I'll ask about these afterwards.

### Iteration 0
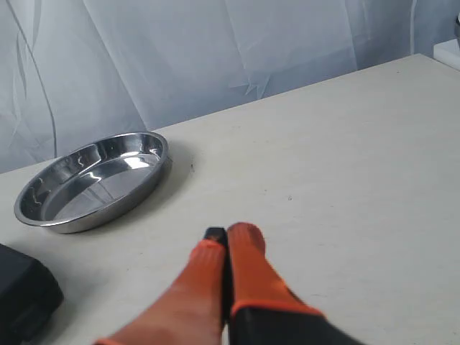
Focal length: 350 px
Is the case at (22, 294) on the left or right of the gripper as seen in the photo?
left

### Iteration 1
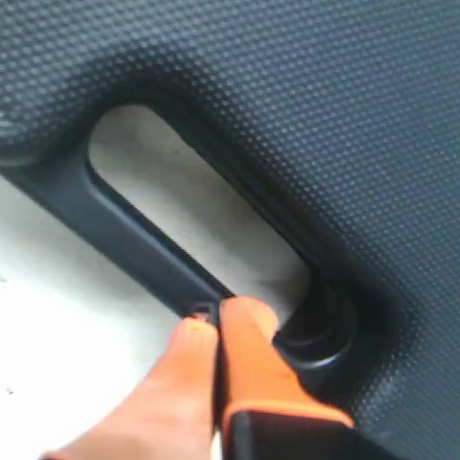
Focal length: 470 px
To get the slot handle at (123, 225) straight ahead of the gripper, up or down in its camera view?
up
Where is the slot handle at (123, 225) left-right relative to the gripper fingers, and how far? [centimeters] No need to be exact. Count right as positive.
-2
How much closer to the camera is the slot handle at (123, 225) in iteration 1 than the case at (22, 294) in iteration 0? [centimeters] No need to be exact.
23
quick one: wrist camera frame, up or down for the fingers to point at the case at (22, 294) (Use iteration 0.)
down
